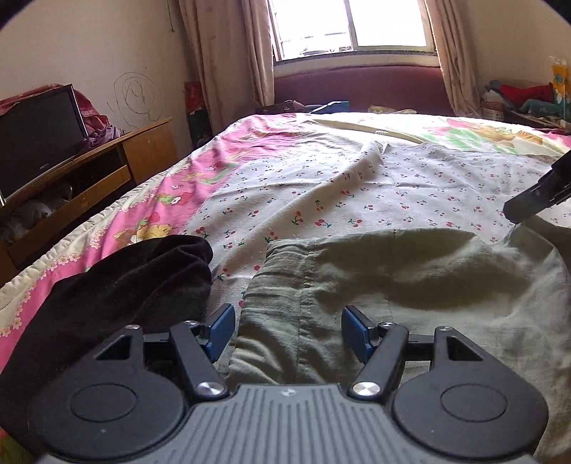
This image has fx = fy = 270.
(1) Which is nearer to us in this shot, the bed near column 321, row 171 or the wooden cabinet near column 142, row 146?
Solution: The bed.
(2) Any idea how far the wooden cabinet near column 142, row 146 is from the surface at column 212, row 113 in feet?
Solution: Around 4 feet.
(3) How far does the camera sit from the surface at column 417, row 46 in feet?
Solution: Around 5 feet.
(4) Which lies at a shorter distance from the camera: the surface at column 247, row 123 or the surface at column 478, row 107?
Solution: The surface at column 247, row 123.
